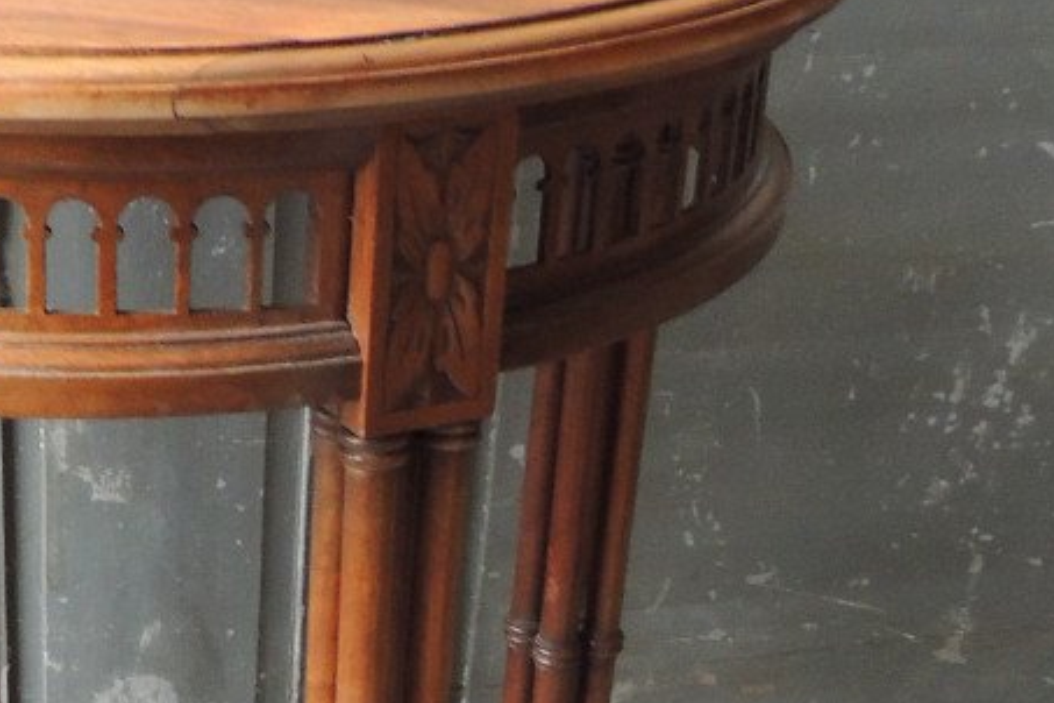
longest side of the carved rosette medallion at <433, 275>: 10.1 centimetres
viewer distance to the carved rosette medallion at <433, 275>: 112.4 centimetres
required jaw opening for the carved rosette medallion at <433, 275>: 4.9 centimetres
